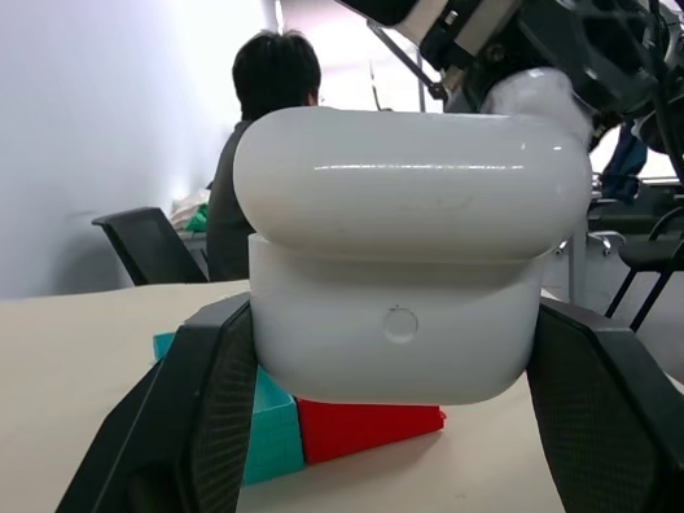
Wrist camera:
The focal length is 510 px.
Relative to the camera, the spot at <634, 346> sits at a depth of 3 inches.
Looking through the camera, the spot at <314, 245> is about 3 inches away.
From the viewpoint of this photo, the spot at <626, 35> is 5 inches away.
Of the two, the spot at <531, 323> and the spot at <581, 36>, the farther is the spot at <581, 36>.
